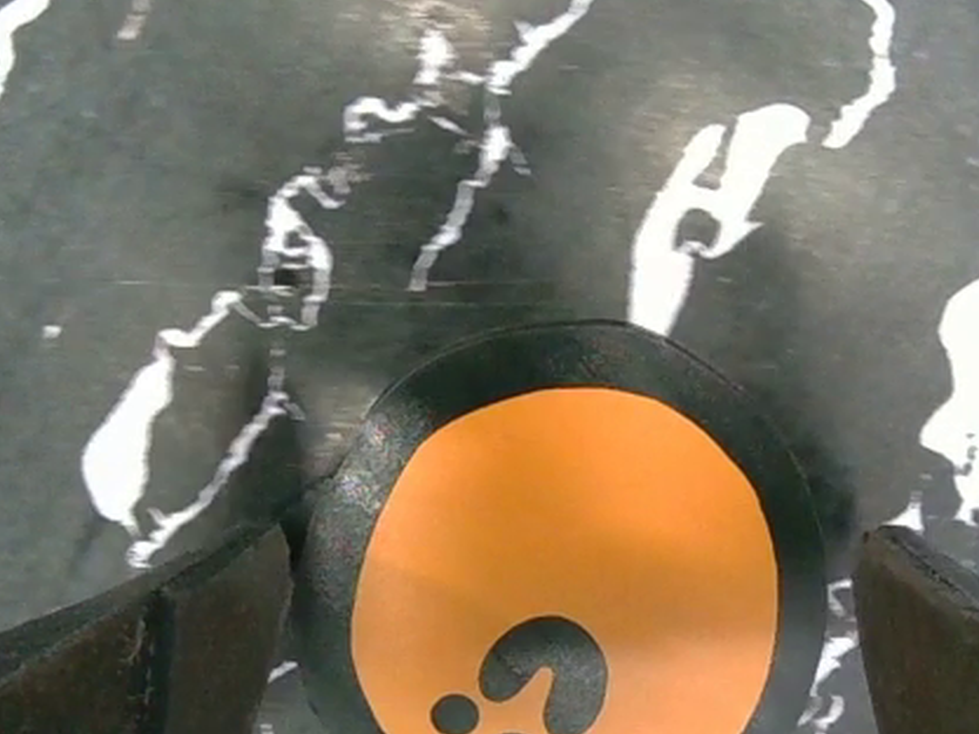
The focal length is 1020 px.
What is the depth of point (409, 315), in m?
0.144
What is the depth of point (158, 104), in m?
0.133
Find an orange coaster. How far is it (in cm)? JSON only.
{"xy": [555, 613], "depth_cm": 15.3}
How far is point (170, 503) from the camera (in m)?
0.149
